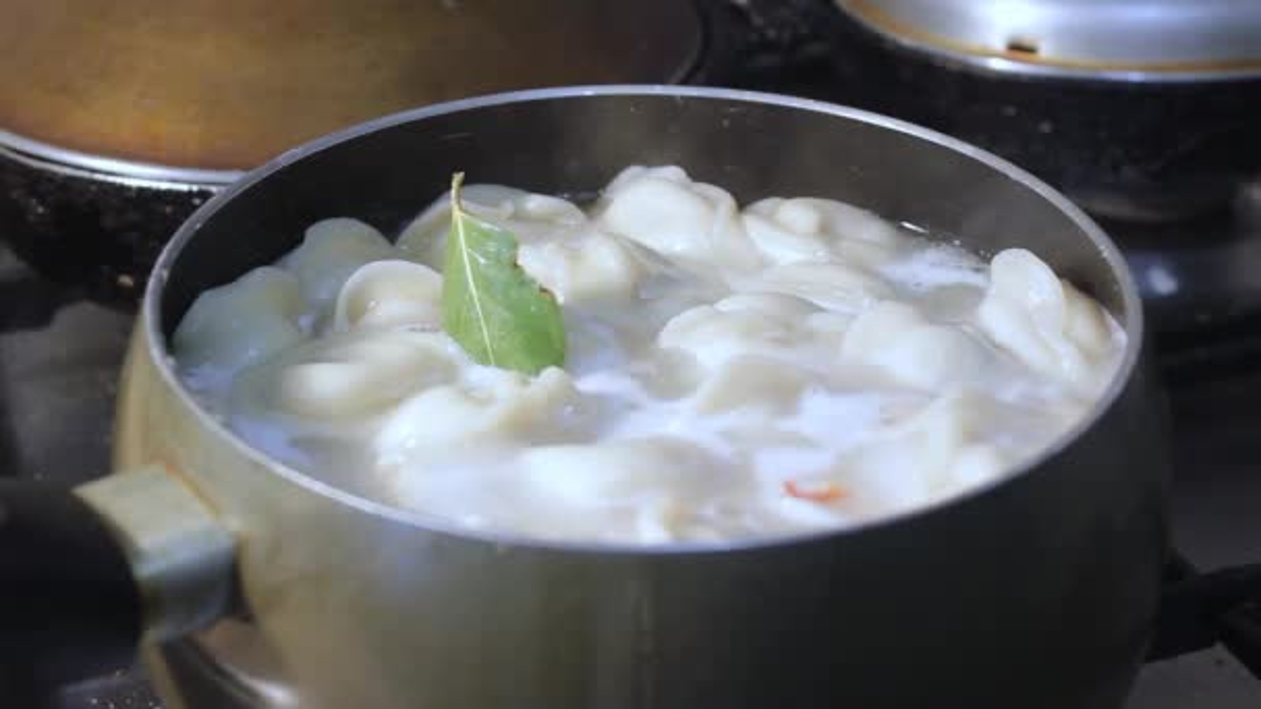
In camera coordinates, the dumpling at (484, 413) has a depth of 17.6 inches.
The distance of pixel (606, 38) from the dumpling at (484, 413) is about 9.0 inches.
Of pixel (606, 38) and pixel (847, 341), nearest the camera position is pixel (847, 341).
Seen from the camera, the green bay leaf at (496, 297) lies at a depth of 18.3 inches.
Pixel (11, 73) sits 24.8 inches from the camera.
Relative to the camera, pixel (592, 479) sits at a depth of 16.8 inches.
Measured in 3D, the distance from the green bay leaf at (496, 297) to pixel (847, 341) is 2.9 inches.
